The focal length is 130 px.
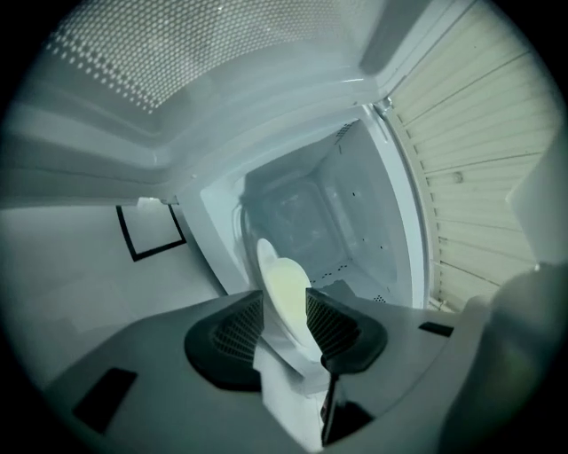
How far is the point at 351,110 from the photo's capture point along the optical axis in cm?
9.9

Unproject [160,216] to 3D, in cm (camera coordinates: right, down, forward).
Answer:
(-13.2, -0.9, 11.1)

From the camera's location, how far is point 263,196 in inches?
14.64

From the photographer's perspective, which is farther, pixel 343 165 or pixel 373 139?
pixel 343 165

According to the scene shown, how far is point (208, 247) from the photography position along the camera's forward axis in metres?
0.122

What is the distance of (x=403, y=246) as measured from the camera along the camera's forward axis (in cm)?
13.7

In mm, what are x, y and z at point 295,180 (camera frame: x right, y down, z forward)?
(29, -128, 367)

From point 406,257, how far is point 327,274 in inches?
10.68

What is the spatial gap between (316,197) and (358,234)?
0.164 m

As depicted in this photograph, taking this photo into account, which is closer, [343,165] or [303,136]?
[303,136]

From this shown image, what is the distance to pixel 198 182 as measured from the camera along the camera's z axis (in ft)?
0.366

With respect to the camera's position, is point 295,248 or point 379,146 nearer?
point 379,146

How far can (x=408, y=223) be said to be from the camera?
0.411 ft

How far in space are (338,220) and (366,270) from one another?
0.149 metres

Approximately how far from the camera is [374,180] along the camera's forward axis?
14.4 cm

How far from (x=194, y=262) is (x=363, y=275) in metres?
0.347

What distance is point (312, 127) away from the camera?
0.109m
